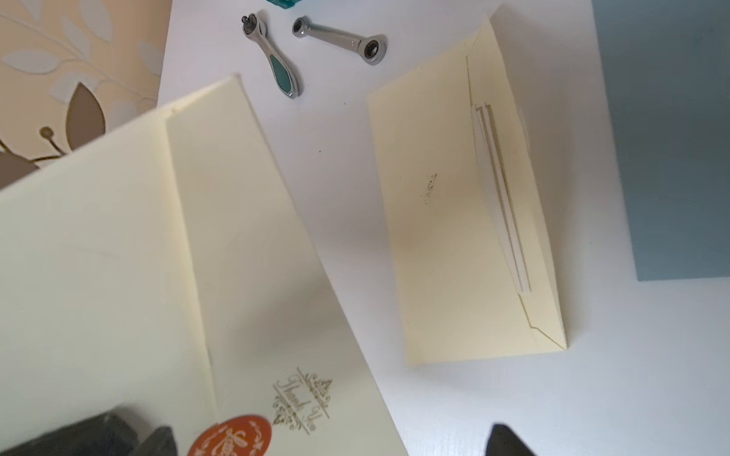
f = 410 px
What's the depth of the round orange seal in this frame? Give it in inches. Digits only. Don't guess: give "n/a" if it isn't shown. 6.3
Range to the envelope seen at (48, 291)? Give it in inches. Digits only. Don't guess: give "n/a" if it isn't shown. 4.1
